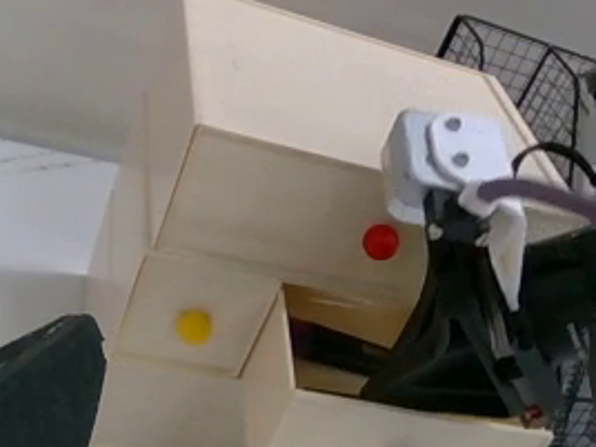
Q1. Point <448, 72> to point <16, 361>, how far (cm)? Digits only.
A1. 48.9

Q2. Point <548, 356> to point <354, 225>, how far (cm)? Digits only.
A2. 12.9

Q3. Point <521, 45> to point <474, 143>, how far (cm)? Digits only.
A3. 50.1

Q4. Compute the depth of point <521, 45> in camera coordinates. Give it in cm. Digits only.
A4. 79.5

